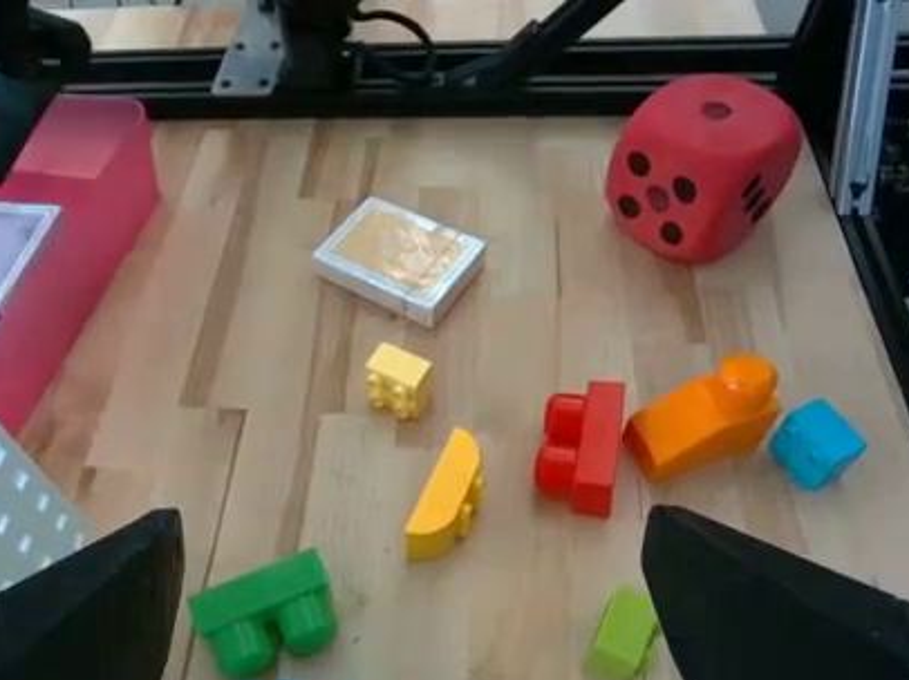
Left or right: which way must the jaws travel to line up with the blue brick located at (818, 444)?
Right

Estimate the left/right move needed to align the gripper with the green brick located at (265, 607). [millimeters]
Left by 50mm

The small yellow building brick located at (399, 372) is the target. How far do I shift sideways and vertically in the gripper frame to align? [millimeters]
Right by 14mm and down by 60mm

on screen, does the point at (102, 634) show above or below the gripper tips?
Below

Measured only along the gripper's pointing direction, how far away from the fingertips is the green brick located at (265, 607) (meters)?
0.179m

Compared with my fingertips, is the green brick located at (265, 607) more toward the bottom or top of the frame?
Bottom

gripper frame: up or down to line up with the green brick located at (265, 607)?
Down

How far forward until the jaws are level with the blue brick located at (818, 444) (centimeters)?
22.6cm

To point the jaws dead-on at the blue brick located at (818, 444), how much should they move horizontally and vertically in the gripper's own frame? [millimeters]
Right by 214mm and down by 79mm

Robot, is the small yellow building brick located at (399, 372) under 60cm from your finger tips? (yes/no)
Yes

